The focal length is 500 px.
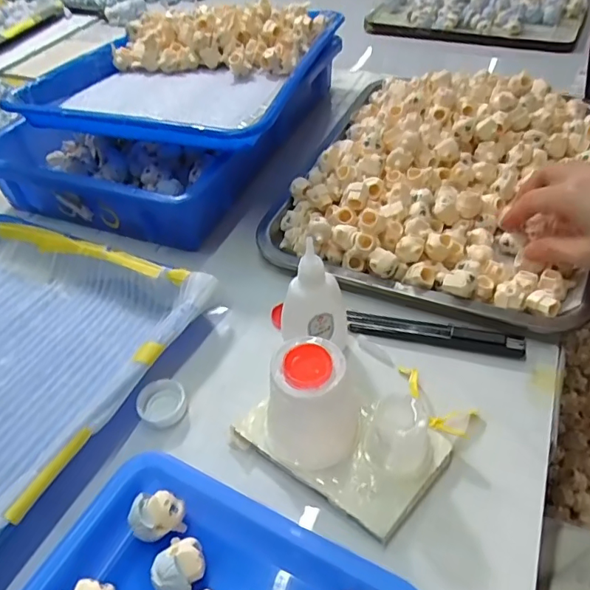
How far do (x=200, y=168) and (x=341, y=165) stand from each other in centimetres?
12.3

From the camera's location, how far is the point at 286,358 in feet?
0.873

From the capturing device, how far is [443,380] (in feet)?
1.084

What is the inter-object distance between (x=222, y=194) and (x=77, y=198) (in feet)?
0.414

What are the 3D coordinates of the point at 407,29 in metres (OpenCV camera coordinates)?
(0.165, -0.387, 0.729)

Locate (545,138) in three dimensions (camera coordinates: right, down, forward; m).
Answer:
(0.225, -0.141, 0.452)

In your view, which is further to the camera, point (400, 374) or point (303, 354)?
point (400, 374)

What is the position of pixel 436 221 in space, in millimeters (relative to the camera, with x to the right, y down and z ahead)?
(115, -60, 410)

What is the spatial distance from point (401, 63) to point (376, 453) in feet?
2.388

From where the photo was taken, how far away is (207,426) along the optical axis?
321 millimetres

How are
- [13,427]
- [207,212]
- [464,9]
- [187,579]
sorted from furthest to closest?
[464,9], [207,212], [13,427], [187,579]

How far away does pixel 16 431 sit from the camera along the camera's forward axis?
1.043 ft

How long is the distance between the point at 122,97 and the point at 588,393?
597 millimetres

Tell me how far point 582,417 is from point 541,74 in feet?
1.632

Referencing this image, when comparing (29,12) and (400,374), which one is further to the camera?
(29,12)

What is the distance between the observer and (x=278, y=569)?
257 millimetres

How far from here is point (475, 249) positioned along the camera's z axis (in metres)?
0.389

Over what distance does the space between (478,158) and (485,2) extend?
1.697 feet

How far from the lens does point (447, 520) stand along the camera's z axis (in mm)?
269

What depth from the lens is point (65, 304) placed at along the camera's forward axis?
0.399m

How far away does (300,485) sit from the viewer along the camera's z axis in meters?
0.285

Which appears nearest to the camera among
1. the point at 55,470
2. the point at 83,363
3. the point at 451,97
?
the point at 55,470
